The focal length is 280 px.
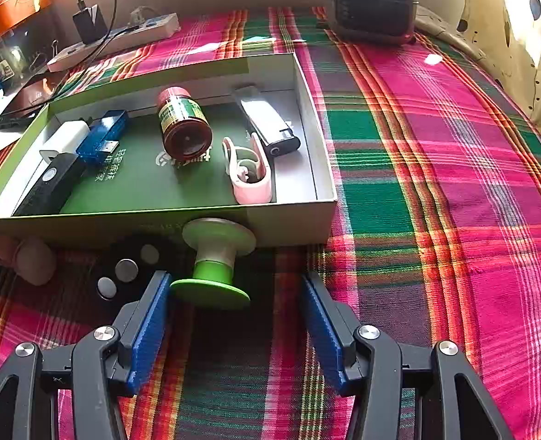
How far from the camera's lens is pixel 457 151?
0.178m

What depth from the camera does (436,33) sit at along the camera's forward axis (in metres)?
0.325

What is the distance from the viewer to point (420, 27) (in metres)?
0.339

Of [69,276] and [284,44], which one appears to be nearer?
[69,276]

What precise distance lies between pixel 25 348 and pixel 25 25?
0.690 m

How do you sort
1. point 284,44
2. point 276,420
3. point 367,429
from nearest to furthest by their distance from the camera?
1. point 367,429
2. point 276,420
3. point 284,44

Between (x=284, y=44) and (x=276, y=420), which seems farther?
(x=284, y=44)

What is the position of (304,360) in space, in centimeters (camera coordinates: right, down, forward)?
(1.6, 6.0, 11.2)

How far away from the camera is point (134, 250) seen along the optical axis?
0.119 m

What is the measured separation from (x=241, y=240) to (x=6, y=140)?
1.061 ft

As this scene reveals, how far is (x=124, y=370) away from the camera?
0.208 ft

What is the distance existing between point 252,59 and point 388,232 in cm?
15.8

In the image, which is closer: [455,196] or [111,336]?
[111,336]

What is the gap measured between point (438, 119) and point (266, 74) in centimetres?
15.1

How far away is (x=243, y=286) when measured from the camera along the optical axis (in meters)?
0.132

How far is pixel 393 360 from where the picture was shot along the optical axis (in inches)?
2.70

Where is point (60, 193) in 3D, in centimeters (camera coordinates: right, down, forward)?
(-14.2, -1.7, 15.4)

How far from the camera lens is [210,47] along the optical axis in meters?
0.304

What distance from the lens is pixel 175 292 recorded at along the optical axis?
112 mm

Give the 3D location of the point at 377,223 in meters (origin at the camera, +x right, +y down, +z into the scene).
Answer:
(0.058, 0.002, 0.148)

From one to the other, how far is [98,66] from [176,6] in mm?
235

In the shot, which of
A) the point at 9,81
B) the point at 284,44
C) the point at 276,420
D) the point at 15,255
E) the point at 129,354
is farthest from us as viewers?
the point at 9,81

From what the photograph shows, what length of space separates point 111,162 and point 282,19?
35.5 cm
